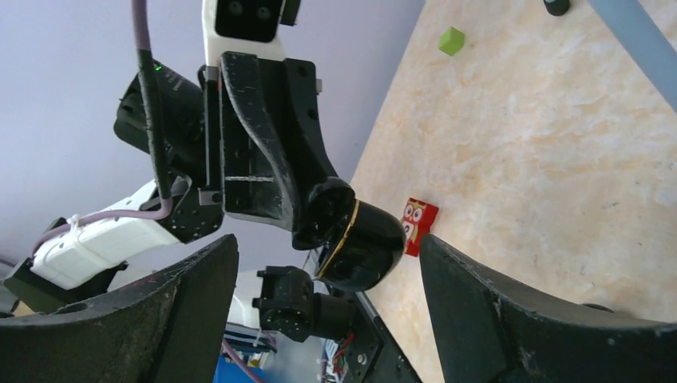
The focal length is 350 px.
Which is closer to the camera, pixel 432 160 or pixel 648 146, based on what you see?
pixel 648 146

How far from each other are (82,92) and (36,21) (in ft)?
0.40

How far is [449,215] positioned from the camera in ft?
1.34

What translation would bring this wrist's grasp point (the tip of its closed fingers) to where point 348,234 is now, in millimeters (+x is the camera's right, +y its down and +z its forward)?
(8, -4, -5)

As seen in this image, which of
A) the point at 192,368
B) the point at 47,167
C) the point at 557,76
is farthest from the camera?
the point at 47,167

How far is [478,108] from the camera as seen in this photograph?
425 mm

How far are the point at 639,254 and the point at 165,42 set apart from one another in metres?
0.73

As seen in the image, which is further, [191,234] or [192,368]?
[191,234]

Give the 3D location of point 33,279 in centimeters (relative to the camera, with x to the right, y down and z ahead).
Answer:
(-33.6, 9.4, 37.5)

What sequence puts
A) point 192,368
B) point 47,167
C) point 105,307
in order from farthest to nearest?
point 47,167 > point 192,368 > point 105,307

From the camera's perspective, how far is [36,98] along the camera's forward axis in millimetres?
598

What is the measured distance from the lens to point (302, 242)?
0.17m

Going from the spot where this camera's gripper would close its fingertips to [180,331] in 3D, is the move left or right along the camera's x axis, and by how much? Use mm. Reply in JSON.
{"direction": "left", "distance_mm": 38}

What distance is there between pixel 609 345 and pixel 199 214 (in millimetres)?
324

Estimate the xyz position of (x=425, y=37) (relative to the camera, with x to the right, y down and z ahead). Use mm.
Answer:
(160, -290, 638)

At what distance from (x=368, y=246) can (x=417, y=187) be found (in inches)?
14.33

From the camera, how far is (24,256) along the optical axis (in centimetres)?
66.2

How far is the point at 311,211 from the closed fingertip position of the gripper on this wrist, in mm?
18

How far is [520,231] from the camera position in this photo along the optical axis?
12.22 inches

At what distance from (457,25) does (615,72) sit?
31.2 cm

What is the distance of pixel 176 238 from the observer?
349 millimetres

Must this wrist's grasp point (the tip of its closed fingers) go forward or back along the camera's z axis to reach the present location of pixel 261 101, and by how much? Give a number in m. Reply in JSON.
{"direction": "forward", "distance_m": 0.050}

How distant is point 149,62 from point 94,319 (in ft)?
0.51

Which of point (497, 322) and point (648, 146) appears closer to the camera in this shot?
point (497, 322)

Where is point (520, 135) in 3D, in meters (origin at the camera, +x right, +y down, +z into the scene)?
(0.185, -0.060, 0.348)

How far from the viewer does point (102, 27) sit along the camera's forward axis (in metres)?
0.60

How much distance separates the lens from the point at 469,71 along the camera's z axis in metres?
0.47
